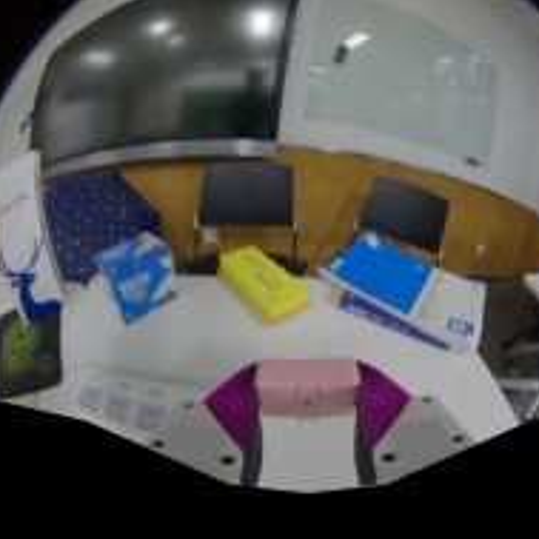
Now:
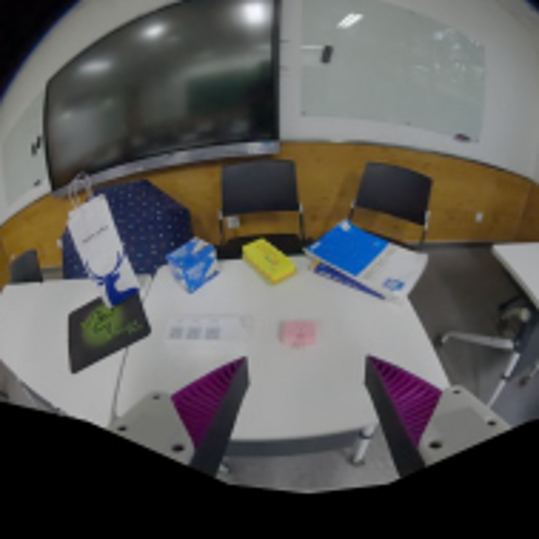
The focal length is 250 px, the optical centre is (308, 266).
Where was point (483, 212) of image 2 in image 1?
[485, 244]
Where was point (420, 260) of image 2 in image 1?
[478, 292]
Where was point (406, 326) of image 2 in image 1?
[481, 389]
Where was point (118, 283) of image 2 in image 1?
[33, 288]
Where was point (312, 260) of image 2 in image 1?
[333, 287]
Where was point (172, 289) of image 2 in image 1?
[103, 313]
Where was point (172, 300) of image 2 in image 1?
[99, 332]
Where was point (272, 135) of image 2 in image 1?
[269, 134]
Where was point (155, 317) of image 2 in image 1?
[71, 358]
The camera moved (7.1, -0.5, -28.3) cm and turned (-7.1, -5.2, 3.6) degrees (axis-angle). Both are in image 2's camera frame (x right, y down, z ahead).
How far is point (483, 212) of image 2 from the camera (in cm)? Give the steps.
Match in image 1: (485, 244)
Lens distortion: too large to triangulate
Depth by eye ~ 204.2 cm
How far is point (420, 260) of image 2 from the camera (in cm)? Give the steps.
Match in image 1: (478, 292)
Lens distortion: too large to triangulate
Depth by eye ~ 69.6 cm
